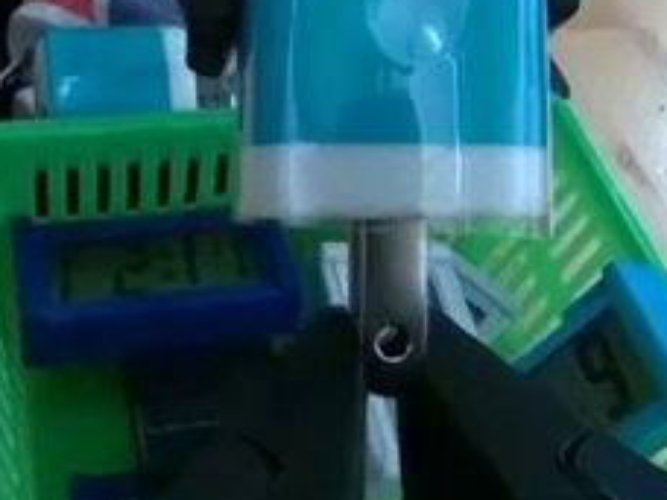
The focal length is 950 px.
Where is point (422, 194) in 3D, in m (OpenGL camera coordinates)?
(0.008, 0.005, -0.089)

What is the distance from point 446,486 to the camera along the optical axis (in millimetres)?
82

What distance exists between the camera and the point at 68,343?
0.201 meters

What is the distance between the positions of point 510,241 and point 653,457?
7.0 centimetres

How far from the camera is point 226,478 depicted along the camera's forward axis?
2.68 inches

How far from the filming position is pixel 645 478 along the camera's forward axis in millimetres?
68

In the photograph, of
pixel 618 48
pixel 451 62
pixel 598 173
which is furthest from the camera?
pixel 618 48

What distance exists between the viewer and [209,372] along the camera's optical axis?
0.682 feet

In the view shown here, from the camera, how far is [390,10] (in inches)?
3.47

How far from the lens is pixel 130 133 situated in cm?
20.9

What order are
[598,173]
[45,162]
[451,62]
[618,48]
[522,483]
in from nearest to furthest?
[522,483]
[451,62]
[45,162]
[598,173]
[618,48]

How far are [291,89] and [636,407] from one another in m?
0.137

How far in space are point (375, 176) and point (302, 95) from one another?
0.40 inches

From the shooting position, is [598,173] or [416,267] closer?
[416,267]

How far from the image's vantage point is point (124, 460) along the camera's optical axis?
21.3 centimetres

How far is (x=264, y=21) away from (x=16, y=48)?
0.656ft

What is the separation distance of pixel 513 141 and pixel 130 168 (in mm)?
142

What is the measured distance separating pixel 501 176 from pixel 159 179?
144 millimetres

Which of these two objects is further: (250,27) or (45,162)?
(45,162)

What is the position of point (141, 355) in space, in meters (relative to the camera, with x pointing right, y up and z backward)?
(-0.042, -0.023, -0.208)

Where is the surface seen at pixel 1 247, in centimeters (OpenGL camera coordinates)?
(-7.4, 0.1, -21.2)

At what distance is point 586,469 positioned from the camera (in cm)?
6.9

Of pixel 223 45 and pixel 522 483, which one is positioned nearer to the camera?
pixel 522 483
